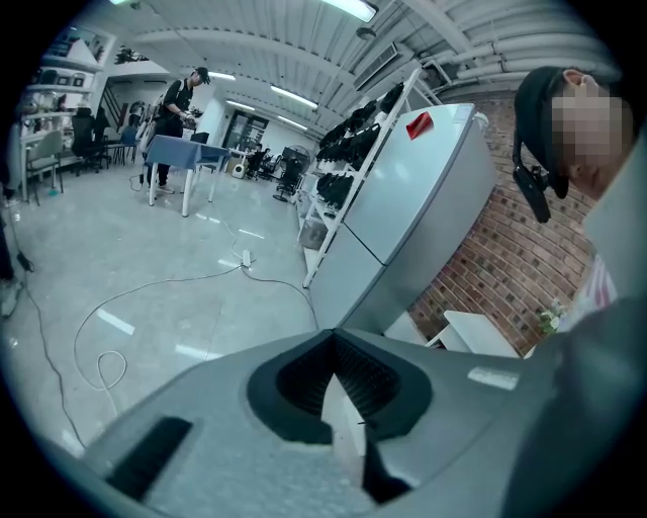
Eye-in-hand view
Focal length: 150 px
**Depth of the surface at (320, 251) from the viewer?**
about 1.206 meters

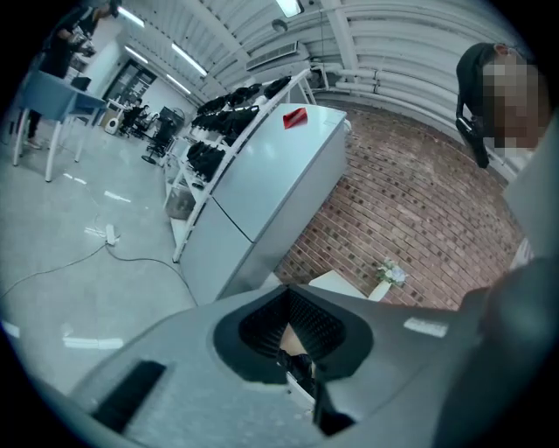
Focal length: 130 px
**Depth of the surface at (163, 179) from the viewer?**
about 1.904 meters

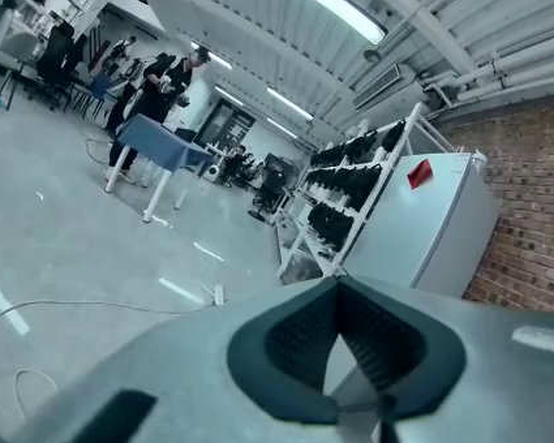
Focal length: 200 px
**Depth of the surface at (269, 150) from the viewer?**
about 4.727 meters

